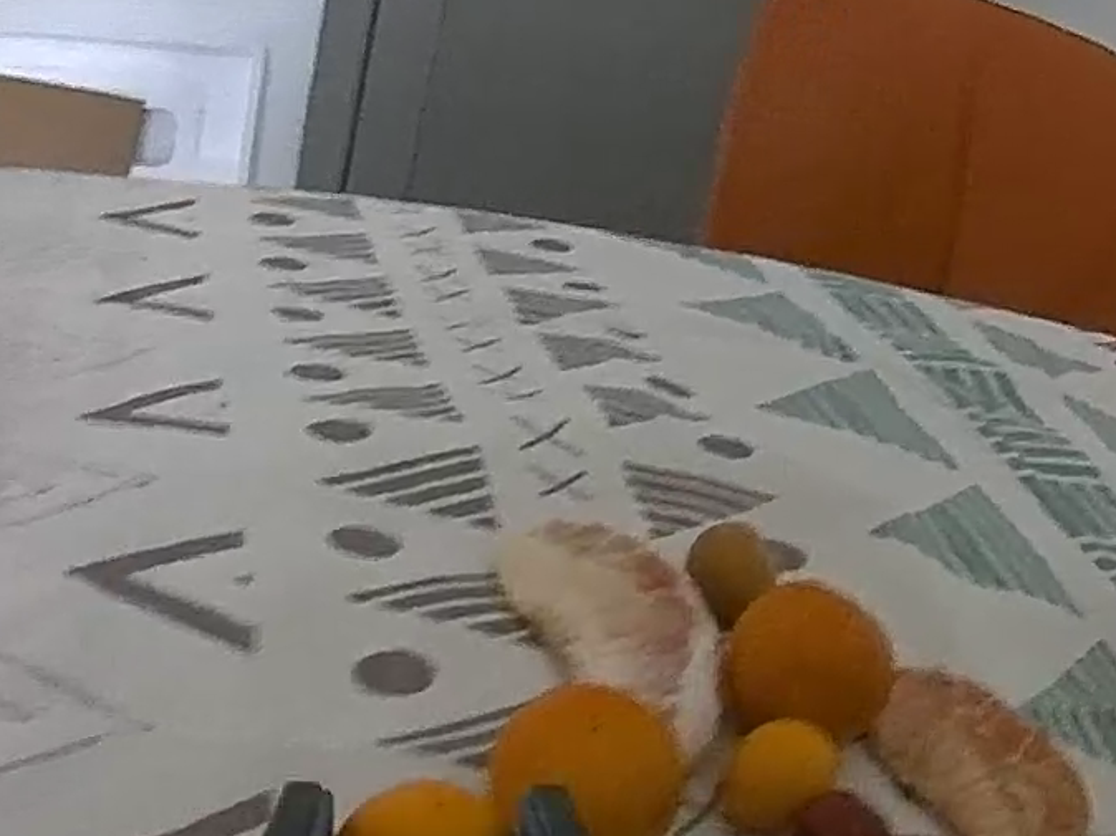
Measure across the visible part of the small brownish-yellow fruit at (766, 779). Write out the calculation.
Real size: about 2.8 cm
Endpoints: (726, 817), (821, 730)
Size in pixels = sqrt((821 - 726)^2 + (817 - 730)^2) = 129 px
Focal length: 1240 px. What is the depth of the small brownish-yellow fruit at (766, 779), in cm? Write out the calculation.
Depth = focal length * real size / size in pixels = 1240 * 2.8 / 129 = 26.9 cm
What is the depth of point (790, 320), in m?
0.53
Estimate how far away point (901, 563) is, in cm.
36.7
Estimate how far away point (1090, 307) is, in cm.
87.4
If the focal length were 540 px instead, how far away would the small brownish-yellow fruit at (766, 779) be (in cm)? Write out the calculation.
Depth = focal length * real size / size in pixels = 540 * 2.8 / 129 = 11.7 cm
